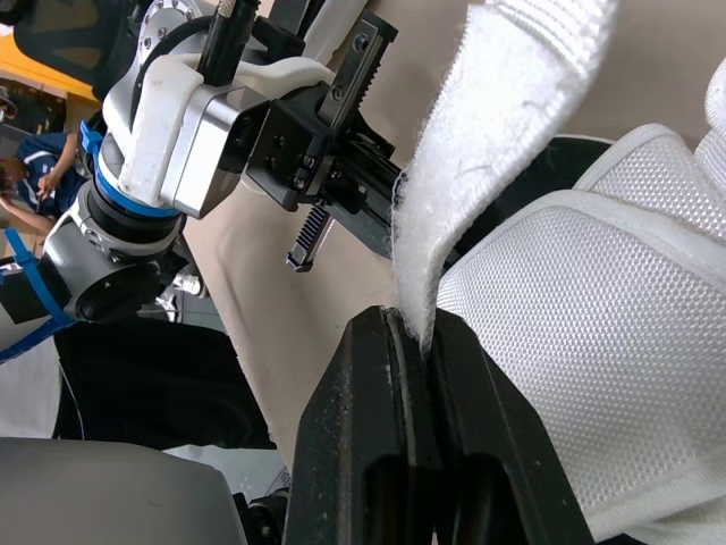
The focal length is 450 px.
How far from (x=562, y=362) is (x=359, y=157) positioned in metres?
0.11

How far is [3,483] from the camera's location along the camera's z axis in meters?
0.24

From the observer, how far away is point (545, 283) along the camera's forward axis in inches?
5.73

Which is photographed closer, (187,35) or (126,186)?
(126,186)

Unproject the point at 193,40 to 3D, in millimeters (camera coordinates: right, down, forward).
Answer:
(-73, -99, 185)

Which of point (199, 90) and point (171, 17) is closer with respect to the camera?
point (199, 90)

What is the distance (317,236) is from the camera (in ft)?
0.73

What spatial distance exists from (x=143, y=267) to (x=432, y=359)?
28.7 centimetres

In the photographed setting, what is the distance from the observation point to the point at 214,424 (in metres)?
0.91

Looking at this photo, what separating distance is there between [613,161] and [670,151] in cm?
1.6

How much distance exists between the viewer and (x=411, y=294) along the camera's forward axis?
76 millimetres

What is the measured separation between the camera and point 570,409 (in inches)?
5.17

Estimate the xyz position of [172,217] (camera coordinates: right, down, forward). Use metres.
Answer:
(-0.124, -0.037, 0.284)

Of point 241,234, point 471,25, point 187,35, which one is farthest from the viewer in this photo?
point 241,234

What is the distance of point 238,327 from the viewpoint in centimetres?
34.3

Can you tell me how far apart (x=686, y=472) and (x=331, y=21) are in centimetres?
29.1

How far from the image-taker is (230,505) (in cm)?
32.3

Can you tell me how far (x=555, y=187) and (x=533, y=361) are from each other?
0.06m

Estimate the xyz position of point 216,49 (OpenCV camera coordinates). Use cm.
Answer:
(-4.6, -6.8, 13.3)

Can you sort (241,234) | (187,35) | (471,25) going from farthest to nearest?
(241,234) → (187,35) → (471,25)

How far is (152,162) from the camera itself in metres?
0.14

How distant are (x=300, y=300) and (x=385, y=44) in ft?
0.54

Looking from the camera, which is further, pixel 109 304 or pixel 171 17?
pixel 109 304
